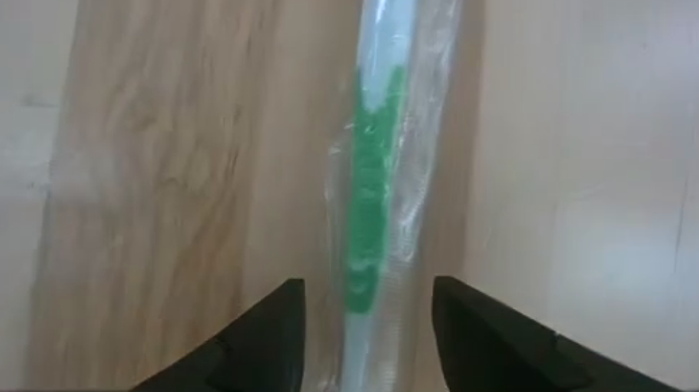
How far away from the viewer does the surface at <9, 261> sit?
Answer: Roughly 0.101 metres from the viewpoint.
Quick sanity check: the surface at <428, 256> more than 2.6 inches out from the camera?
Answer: Yes.
